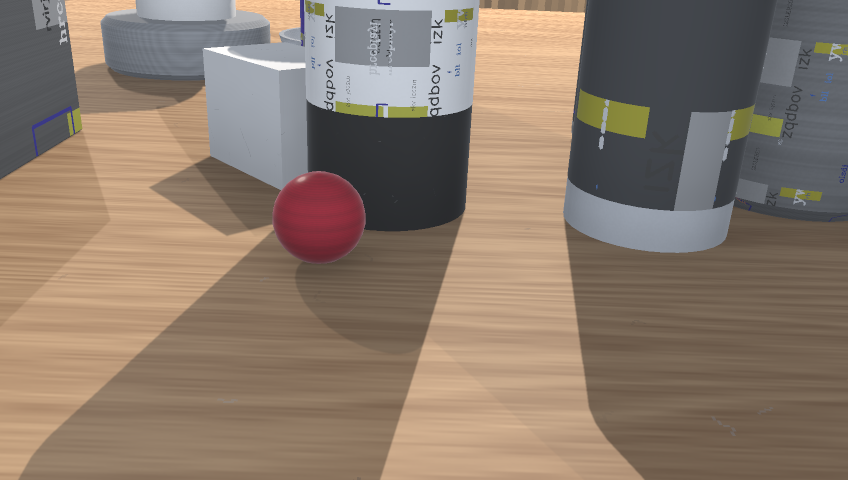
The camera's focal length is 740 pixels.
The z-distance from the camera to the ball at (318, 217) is 21.4 centimetres.
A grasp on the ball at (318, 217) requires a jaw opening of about 2.7 centimetres.
